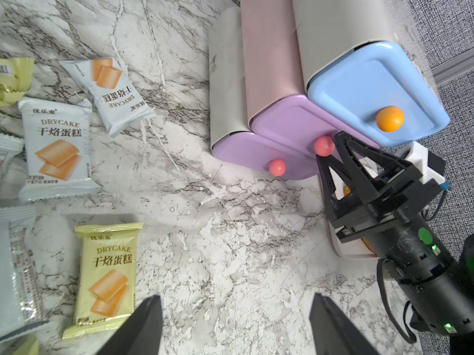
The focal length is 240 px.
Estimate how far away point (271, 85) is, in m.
0.242
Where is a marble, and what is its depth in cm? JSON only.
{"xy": [236, 259], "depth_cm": 30.0}
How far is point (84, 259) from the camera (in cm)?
18.9
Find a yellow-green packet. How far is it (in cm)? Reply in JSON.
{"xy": [105, 302], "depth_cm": 18.9}
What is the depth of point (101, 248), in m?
0.198
